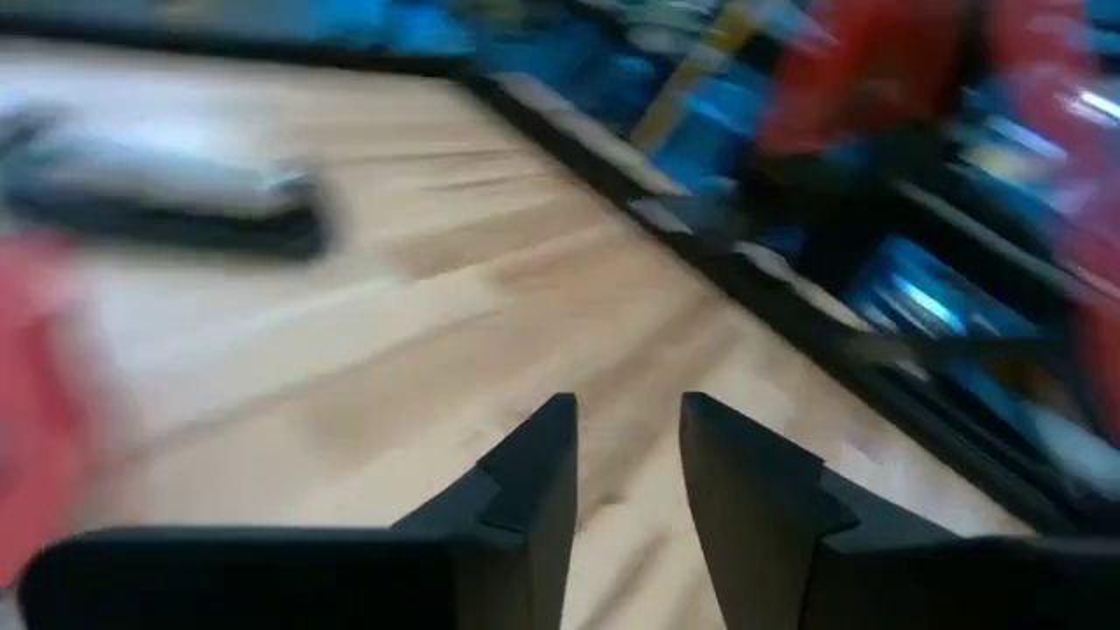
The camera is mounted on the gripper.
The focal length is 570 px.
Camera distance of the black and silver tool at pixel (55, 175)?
0.263 m
